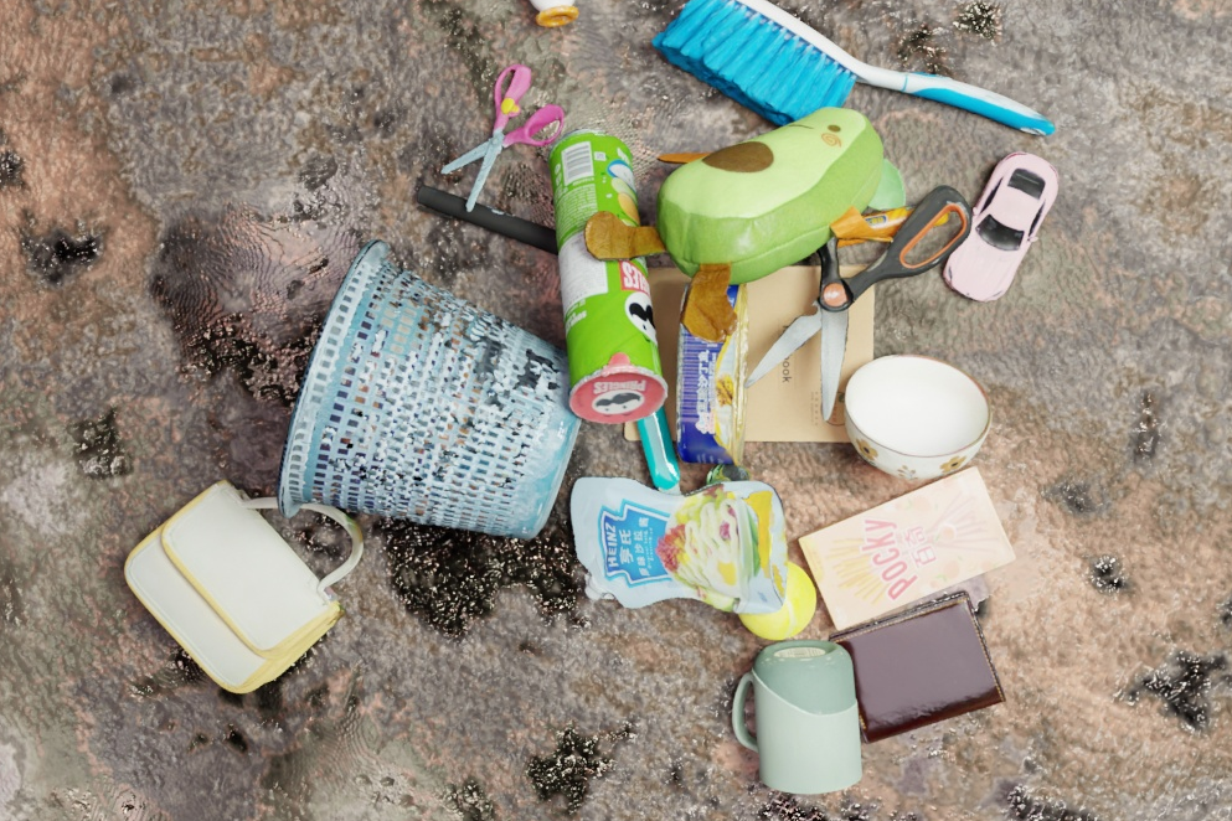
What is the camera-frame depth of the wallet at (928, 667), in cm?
94.5
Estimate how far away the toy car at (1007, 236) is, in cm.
90.8
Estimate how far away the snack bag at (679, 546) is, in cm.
92.7
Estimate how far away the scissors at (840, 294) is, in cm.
89.7
